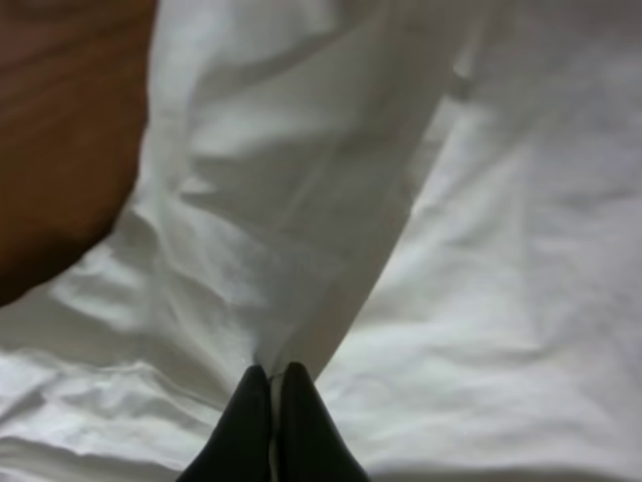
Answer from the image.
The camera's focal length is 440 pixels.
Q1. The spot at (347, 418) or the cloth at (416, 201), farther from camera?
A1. My answer is the spot at (347, 418).

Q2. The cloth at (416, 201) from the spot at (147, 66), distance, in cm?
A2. Roughly 13.1 cm in a straight line.

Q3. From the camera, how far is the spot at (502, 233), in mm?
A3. 157 mm, roughly.

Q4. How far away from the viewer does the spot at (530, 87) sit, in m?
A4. Roughly 0.138 m from the viewpoint.

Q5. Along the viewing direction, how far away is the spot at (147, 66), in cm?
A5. Depth: 18.5 cm.

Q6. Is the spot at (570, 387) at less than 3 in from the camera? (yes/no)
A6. no

